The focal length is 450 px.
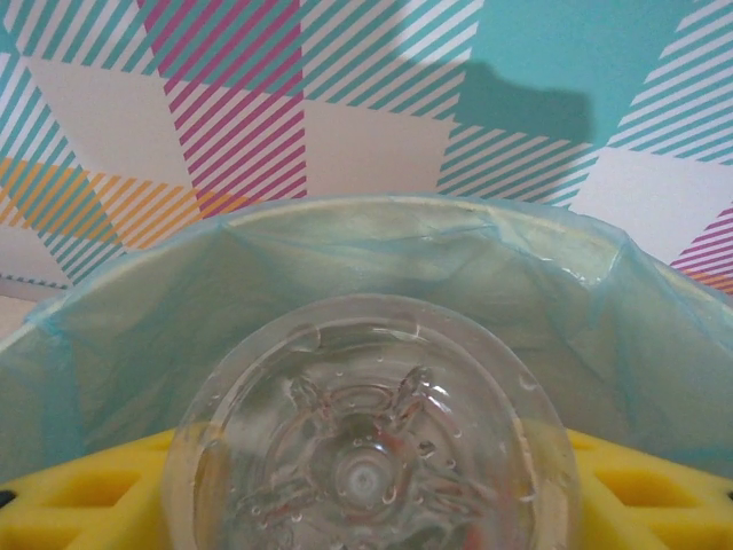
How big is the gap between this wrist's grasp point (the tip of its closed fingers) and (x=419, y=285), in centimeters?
8.6

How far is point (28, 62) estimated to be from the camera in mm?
272

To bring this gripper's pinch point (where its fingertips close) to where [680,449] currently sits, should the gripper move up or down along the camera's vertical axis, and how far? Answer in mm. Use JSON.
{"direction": "down", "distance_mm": 24}

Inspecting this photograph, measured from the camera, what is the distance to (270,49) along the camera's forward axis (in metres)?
0.240

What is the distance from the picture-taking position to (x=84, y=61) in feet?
0.868

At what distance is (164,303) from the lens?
0.133 metres

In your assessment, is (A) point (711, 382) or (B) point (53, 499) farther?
(A) point (711, 382)

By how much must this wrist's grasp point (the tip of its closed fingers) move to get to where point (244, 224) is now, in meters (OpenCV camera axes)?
(-0.037, -0.051, 0.043)

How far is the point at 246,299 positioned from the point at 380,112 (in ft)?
0.506

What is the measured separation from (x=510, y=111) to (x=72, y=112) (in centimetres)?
27.9

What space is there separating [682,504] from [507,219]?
0.318 feet

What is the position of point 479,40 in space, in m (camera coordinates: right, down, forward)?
(0.058, -0.116, 0.219)

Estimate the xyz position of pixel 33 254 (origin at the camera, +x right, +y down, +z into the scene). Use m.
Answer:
(-0.327, -0.022, 0.446)

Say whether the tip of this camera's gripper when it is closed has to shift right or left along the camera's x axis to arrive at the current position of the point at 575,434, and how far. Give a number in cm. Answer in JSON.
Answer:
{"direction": "right", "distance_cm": 3.8}

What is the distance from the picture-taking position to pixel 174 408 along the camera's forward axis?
163 millimetres

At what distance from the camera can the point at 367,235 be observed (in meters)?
0.150

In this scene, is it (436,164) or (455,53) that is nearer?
(455,53)

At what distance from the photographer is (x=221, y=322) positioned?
157 mm

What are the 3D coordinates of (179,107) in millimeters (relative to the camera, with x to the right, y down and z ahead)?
(-114, -106, 279)

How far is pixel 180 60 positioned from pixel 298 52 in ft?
0.233

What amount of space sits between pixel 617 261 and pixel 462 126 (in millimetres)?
146

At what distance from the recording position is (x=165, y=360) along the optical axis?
0.481ft

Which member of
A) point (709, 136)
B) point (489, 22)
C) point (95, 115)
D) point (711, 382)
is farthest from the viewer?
point (95, 115)

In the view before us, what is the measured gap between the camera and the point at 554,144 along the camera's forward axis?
0.258 m

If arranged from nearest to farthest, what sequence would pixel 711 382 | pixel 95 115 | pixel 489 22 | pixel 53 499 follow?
pixel 53 499
pixel 711 382
pixel 489 22
pixel 95 115

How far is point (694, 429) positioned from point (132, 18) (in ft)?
1.027

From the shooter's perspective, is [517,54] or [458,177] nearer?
[517,54]
